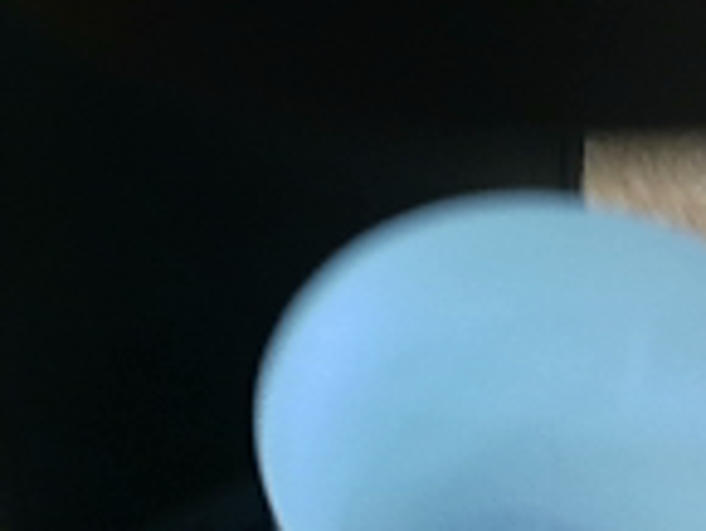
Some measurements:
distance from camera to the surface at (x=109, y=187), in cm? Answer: About 21.0 centimeters.
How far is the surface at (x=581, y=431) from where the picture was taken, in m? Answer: About 0.239 meters.
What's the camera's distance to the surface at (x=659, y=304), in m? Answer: About 0.214 meters.
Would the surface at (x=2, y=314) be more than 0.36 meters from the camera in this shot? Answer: No.
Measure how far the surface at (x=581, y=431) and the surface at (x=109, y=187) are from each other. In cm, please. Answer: About 8.5 centimeters.
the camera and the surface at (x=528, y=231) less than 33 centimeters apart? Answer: Yes.
